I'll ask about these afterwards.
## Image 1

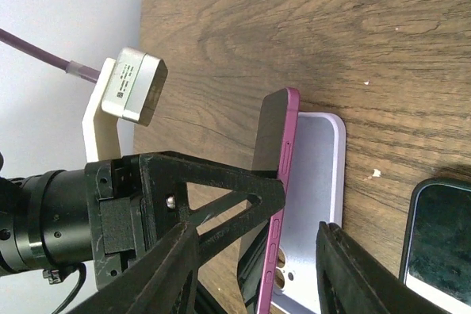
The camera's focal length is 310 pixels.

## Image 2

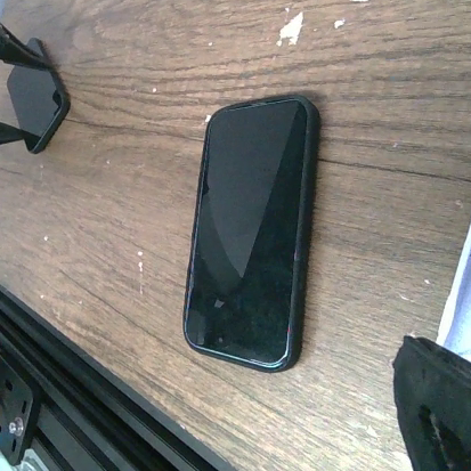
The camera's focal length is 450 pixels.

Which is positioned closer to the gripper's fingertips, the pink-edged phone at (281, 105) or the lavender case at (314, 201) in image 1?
The pink-edged phone.
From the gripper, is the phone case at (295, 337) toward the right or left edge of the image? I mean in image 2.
Right.
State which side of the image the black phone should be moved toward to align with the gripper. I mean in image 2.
Left.
